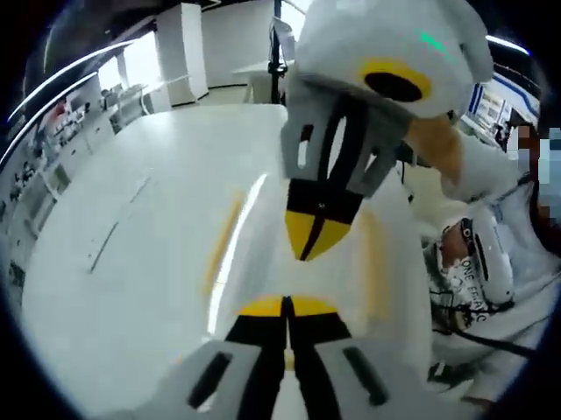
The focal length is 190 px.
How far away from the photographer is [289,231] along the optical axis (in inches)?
4.94

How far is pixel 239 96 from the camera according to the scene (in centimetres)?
301.2

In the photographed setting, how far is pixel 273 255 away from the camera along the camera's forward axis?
0.23 metres

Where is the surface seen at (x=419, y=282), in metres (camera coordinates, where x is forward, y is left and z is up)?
(0.200, -0.198, -0.106)

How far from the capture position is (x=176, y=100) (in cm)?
297.4

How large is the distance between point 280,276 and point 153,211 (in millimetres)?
255

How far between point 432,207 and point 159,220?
64.26 inches

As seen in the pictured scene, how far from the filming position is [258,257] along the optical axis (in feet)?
0.76

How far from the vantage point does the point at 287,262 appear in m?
0.23

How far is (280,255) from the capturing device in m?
0.23

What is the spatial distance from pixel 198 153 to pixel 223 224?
0.765 feet

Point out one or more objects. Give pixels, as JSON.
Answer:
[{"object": "round white table", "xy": [114, 262]}]

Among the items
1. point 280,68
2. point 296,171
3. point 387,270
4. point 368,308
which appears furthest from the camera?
point 280,68

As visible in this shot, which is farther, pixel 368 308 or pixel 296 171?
pixel 368 308

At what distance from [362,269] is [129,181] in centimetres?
52.5

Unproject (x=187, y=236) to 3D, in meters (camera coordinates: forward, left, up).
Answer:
(0.249, 0.145, -0.041)

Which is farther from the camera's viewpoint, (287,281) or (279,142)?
(279,142)

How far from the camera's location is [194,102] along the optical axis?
305.2 centimetres
